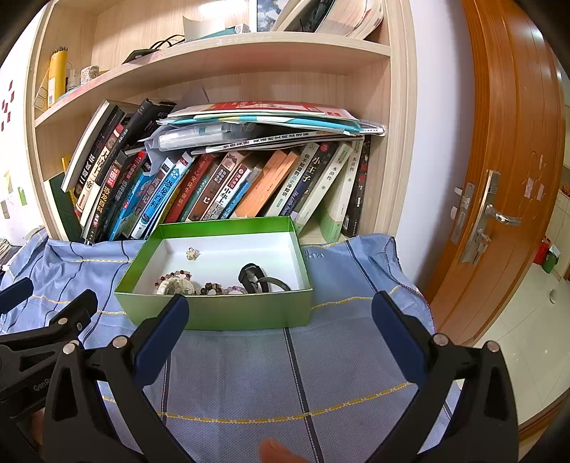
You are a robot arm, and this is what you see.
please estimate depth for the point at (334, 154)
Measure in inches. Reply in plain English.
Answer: The camera sees the point at (334, 154) at a depth of 14.4 in.
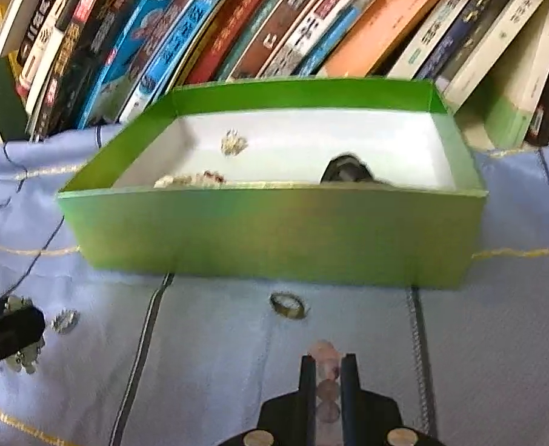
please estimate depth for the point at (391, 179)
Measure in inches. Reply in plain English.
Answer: The camera sees the point at (391, 179) at a depth of 12.6 in.
